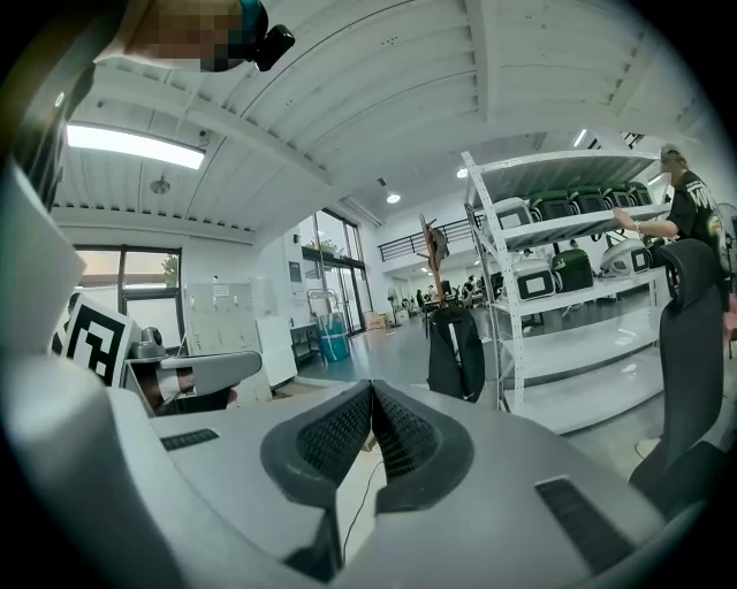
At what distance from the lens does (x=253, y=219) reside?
94.94 inches

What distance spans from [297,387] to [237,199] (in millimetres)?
2829

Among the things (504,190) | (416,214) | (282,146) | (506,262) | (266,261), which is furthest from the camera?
(416,214)

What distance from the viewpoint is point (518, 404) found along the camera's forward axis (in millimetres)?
726

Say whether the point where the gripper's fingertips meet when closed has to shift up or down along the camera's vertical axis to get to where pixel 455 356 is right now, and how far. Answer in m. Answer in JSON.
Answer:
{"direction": "down", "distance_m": 0.275}

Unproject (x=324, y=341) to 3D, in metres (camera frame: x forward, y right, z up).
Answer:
(3.158, -0.865, -0.857)

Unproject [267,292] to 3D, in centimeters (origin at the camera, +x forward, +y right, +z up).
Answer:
(265.5, -170.4, 4.7)

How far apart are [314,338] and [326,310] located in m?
0.991

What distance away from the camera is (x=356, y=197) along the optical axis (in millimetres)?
5503

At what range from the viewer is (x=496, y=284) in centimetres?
427.4

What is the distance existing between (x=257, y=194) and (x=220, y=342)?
1998mm

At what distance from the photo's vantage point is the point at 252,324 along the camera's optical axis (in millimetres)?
2249

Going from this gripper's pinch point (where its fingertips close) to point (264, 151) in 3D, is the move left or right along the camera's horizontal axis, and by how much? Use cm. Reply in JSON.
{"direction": "left", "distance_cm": 96.6}

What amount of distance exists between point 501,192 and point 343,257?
506.9 centimetres

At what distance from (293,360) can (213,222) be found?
2.622m

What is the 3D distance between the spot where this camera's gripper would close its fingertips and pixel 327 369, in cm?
295.5

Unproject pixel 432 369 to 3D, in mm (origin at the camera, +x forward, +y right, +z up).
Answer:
(903, 348, -417)

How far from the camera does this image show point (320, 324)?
3197 millimetres

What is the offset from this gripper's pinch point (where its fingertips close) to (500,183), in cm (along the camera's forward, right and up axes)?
(81.3, 91.1, 83.4)

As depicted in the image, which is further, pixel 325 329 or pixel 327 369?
pixel 325 329

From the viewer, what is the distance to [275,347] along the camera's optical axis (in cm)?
246.2

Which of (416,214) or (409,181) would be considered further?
(416,214)

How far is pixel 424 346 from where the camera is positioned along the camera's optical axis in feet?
10.004

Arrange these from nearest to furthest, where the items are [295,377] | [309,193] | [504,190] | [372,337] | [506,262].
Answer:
[506,262] → [504,190] → [309,193] → [295,377] → [372,337]

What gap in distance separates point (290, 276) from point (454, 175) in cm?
566.2

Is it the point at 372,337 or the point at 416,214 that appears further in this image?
the point at 416,214

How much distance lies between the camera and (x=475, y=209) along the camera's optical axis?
4.291 ft
